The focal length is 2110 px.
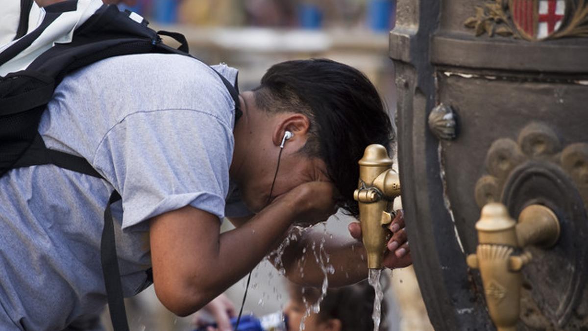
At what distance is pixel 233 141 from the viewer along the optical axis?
4.21 meters

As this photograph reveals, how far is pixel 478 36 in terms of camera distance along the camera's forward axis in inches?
128

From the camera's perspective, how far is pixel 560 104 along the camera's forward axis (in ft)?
10.2

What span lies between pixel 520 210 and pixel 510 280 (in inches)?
11.5

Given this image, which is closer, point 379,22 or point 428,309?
point 428,309

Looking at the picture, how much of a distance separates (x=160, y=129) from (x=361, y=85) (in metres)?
0.82

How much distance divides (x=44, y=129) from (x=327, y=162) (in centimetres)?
63

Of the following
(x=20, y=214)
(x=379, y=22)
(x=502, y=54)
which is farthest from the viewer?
(x=379, y=22)

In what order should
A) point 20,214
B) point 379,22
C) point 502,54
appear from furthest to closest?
point 379,22 > point 20,214 > point 502,54

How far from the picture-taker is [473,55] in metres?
3.27

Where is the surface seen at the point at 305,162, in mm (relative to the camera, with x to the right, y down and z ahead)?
(23, -6, 4480)

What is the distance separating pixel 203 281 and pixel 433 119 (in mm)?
768

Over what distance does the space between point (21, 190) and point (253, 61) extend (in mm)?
15409

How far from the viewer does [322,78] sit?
4.62 meters

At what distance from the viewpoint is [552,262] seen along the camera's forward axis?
3213 millimetres

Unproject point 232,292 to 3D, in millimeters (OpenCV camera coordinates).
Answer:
(-341, 707, 11703)

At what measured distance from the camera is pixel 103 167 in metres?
4.03

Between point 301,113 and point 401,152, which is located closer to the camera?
point 401,152

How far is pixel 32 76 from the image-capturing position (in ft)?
13.6

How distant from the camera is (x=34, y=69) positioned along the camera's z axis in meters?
4.21

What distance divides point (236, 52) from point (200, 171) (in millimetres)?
16034

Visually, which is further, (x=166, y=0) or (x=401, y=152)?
(x=166, y=0)

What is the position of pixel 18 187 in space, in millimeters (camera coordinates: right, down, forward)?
(-545, 43, 4176)
